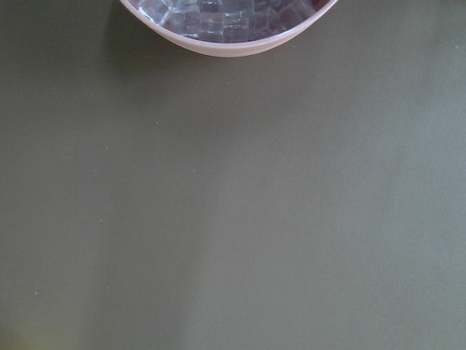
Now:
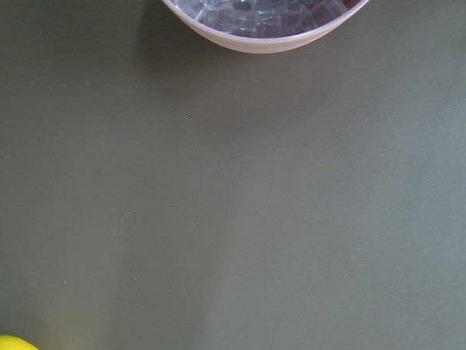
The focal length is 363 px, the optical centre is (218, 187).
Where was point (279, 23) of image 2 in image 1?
[247, 26]
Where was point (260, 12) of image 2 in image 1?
[227, 14]
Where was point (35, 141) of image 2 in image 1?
[0, 148]
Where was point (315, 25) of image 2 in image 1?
[283, 28]
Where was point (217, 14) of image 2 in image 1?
[183, 16]
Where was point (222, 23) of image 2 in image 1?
[189, 26]
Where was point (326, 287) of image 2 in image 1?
[301, 291]
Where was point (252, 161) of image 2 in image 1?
[225, 166]
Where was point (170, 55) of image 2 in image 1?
[139, 58]
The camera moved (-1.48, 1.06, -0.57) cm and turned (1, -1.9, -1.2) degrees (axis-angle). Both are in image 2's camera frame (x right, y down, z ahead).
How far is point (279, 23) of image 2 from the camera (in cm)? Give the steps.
In image 1: (247, 26)
Lens distortion: small
Without the rotation = (247, 26) rotated by (-1, 1.9, 1.2) degrees = (262, 34)
Shift in x = 262 - 279 = -17 px
Pixels from centre = 262 - 218 = 44 px
Depth = (focal length * move right - pixels from centre * move ahead) / shift = (363 * (-1.48) - 44 * (-0.57)) / (-17) = (-537.24 - (-25.08)) / (-17) = -512.16 / (-17) = 30.1 cm
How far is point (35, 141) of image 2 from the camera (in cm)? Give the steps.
In image 1: (0, 148)
Lens distortion: small
Without the rotation = (0, 148) rotated by (-1, 1.9, 1.2) degrees = (17, 151)
Shift in x = 17 - 35 = -18 px
Pixels from centre = 17 - 218 = -201 px
Depth = (focal length * move right - pixels from centre * move ahead) / shift = (363 * (-1.48) - (-201) * (-0.57)) / (-18) = (-537.24 - 114.57) / (-18) = -651.81 / (-18) = 36.2 cm
